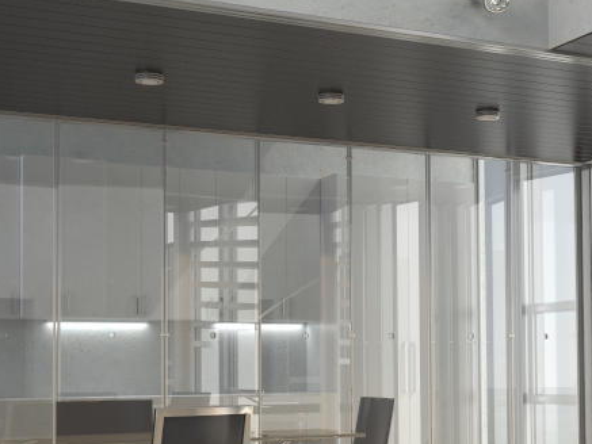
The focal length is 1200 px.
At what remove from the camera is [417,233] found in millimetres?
8806

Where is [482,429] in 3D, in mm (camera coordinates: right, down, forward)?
(1386, 1547, 8797)

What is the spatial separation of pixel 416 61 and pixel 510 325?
3.24 meters

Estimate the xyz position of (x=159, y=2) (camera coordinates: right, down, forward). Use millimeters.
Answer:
(-576, -939, 5376)

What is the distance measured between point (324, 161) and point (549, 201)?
192cm

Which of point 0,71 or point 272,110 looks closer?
point 0,71

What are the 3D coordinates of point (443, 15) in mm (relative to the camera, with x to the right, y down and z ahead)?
(714, -995, 5846)

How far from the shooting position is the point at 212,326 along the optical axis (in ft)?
26.6

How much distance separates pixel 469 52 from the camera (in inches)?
241

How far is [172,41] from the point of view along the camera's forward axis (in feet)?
19.9

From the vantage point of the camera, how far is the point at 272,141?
8.46 metres

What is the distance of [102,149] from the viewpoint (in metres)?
8.00

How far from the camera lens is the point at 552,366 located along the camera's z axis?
9105 mm

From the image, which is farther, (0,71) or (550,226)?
(550,226)

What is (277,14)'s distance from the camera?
18.1ft

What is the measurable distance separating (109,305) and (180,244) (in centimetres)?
62

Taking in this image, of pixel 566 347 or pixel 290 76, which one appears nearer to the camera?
pixel 290 76

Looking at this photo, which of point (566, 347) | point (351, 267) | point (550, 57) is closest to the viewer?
point (550, 57)

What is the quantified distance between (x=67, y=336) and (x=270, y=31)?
112 inches

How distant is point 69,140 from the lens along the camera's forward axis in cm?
794

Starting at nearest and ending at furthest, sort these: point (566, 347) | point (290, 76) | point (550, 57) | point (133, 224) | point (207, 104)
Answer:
point (550, 57) → point (290, 76) → point (207, 104) → point (133, 224) → point (566, 347)

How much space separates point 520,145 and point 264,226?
1944 mm

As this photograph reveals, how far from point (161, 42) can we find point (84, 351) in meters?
2.51
